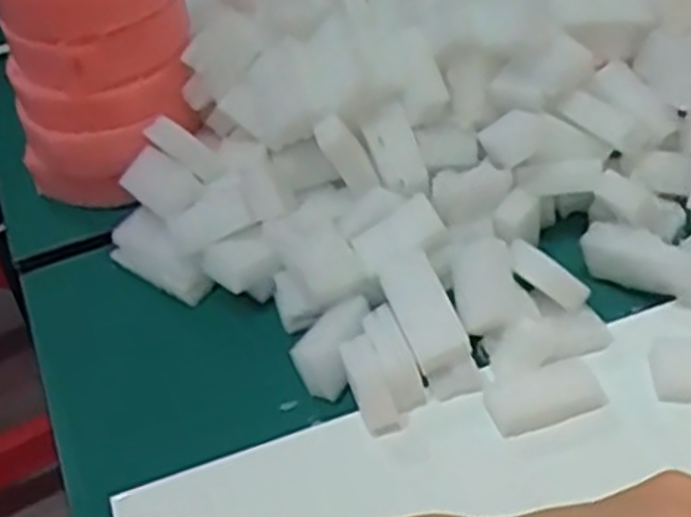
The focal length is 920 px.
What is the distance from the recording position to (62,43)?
47.7 cm

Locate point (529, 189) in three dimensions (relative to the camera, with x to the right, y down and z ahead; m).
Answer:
(0.092, -0.035, 0.465)

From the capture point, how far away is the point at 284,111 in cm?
50.7

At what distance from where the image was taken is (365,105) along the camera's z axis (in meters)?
0.487

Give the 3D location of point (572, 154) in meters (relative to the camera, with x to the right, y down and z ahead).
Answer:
(0.114, -0.053, 0.467)

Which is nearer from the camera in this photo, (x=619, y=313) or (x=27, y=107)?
(x=619, y=313)

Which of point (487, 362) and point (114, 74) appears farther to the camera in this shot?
point (114, 74)

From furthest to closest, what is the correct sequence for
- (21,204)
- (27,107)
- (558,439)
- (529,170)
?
(21,204), (27,107), (529,170), (558,439)

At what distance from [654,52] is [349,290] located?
0.706ft

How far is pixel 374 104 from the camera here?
48.8 centimetres

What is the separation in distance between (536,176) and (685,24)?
0.129m

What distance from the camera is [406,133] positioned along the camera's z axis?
49.1 cm

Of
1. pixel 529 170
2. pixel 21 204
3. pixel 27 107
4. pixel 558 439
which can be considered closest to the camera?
pixel 558 439

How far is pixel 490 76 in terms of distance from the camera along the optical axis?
1.597 ft

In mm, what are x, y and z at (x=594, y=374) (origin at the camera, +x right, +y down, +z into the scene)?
(113, 52, 417)

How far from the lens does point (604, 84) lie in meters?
0.489

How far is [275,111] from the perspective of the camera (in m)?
0.508

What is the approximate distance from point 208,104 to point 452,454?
0.798 ft

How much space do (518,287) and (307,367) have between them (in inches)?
4.22

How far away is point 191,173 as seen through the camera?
1.642 ft

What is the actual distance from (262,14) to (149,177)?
4.27 inches

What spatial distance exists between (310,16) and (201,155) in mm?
95

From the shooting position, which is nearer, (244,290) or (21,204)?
(244,290)
